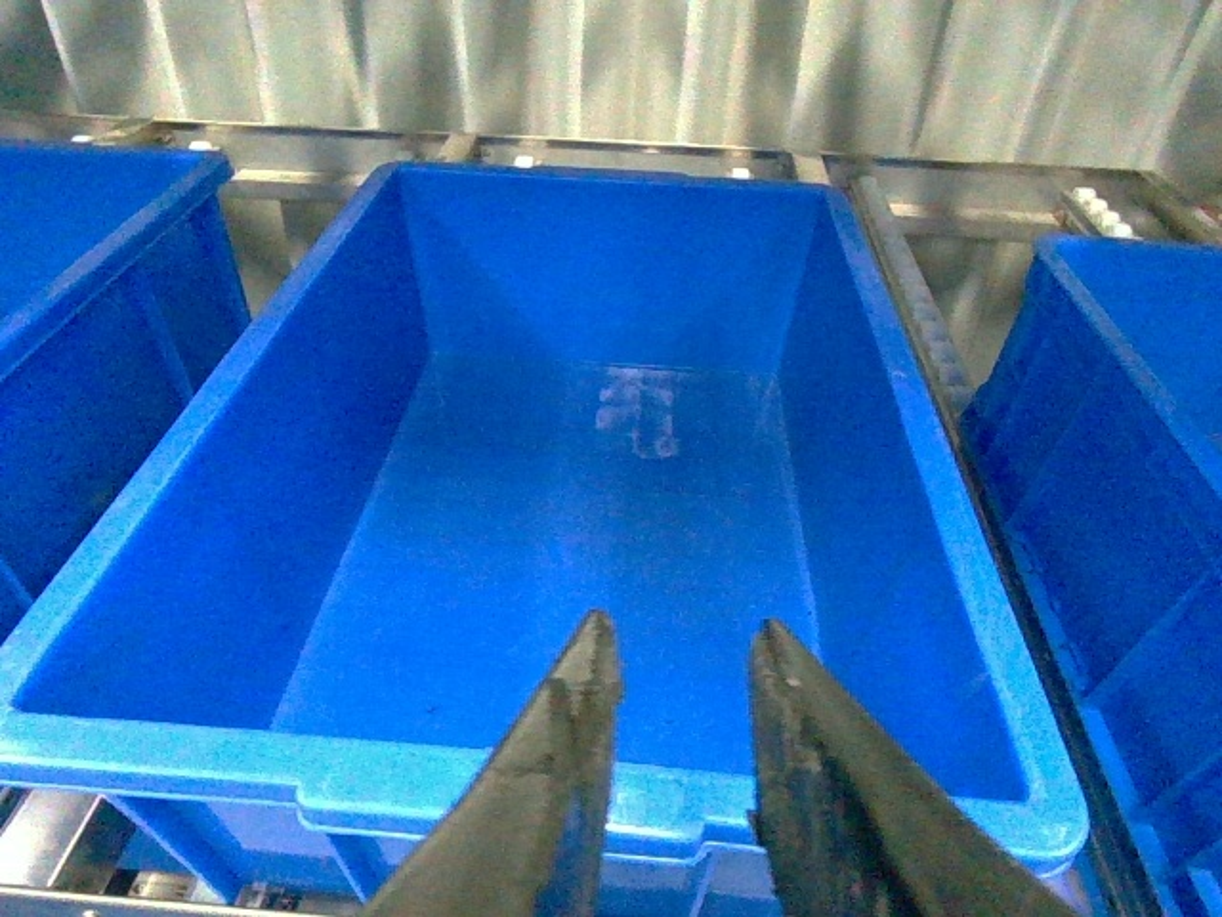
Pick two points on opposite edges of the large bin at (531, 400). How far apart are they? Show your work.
Actual size ~ 35.8 cm
Edges: (104, 519), (989, 561)
Apparent size = sqrt((989 - 104)**2 + (561 - 519)**2) = 886 px
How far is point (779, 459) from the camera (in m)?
0.62
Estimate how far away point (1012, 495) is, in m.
0.51
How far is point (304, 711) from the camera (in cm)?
42.8
